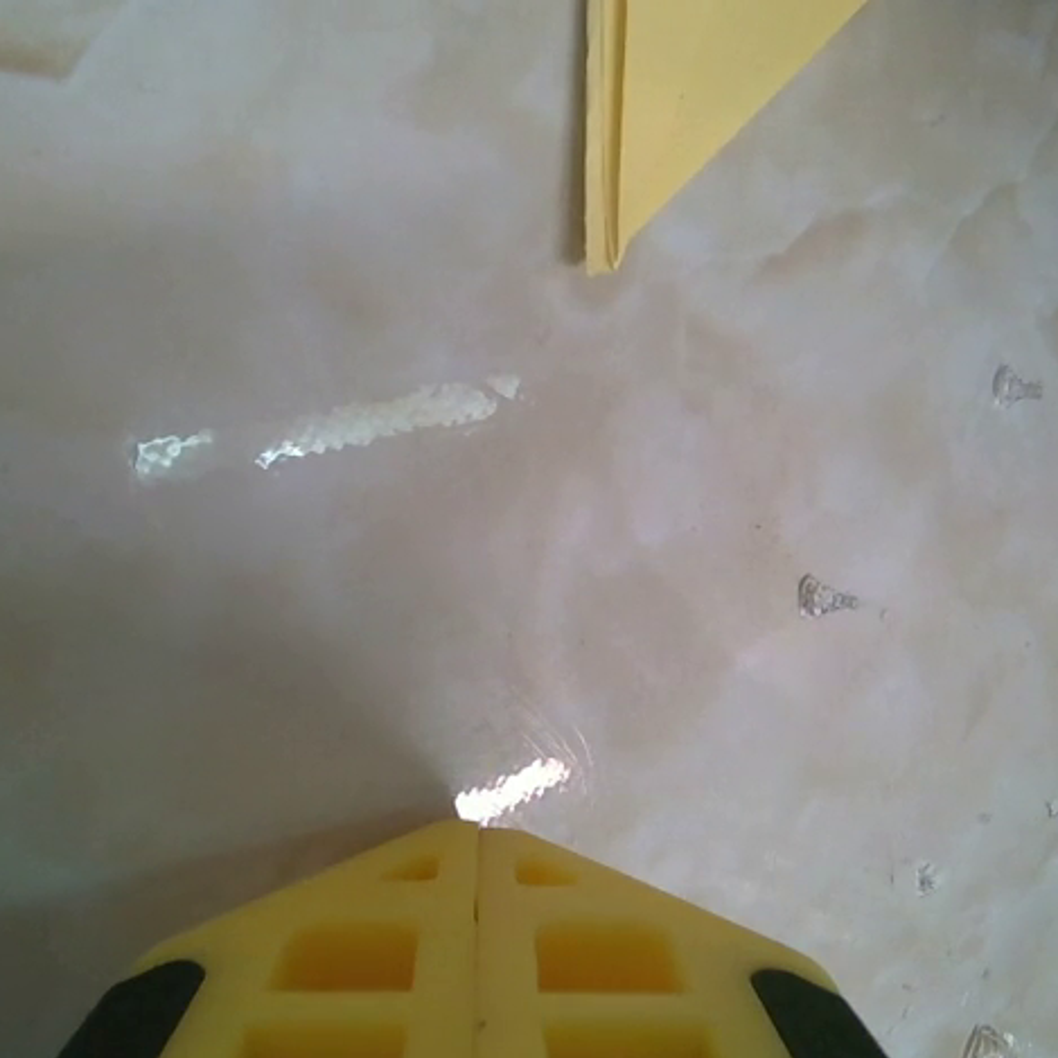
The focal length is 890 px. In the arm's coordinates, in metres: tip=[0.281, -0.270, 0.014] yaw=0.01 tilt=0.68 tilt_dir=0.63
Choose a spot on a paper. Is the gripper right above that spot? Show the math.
Paper: at (680, 68)
Going straight down, the gripper lands at: (469, 865)
Offset right in the image ≈ 0.027 m
Offset up in the image ≈ 0.088 m
Image right, in the arm's axes = (cos(yaw), sin(yaw)) = (cos(0.01), sin(0.01)) = (1.000, 0.010)
Image up, in the arm's axes = (-sin(yaw), cos(yaw)) = (-0.010, 1.000)
Move = offset right · image right + offset up · image up = 0.027 · (1.000, 0.010) + 0.088 · (-0.010, 1.000) = (0.026, 0.088) m
Goal = tip + move = (0.281, -0.270) + (0.026, 0.088) = (0.307, -0.182) m
Distance to move = √(0.026² + 0.088²) = 0.092 m
Lined up (within 0.02 m)? 0.092 ≥ 0.02, so no
